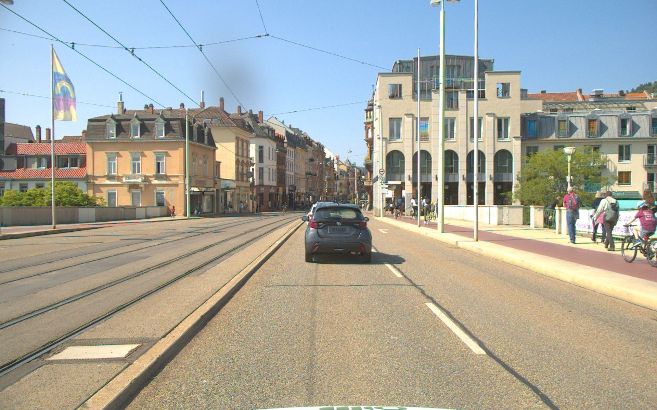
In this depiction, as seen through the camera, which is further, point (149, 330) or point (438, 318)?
point (438, 318)

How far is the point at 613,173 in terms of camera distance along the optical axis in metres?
58.2

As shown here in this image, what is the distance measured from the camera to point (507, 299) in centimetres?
898

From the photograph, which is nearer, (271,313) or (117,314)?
(117,314)

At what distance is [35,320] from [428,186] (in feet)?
197

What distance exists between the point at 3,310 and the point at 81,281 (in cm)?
284

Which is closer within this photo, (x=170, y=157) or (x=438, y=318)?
(x=438, y=318)

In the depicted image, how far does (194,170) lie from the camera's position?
65035mm

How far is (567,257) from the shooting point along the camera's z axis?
1394cm

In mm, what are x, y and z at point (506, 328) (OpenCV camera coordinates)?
(2145, 1504, 6852)

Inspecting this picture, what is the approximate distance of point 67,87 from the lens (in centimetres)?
3201

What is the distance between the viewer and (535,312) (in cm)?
795

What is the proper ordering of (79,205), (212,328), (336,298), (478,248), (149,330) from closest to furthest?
(149,330) → (212,328) → (336,298) → (478,248) → (79,205)

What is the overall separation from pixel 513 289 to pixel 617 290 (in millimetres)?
1709

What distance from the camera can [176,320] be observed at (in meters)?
6.70

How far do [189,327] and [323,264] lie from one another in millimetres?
7629

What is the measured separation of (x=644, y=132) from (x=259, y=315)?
200ft

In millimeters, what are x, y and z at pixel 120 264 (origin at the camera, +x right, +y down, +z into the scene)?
(-5061, 1420, 13093)

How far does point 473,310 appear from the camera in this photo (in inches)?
317

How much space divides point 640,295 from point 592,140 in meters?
54.9

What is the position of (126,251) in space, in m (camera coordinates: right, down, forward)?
(-6.43, 1.47, 17.15)

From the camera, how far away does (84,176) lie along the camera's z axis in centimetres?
6204

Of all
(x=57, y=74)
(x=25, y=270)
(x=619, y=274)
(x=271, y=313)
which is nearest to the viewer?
(x=271, y=313)
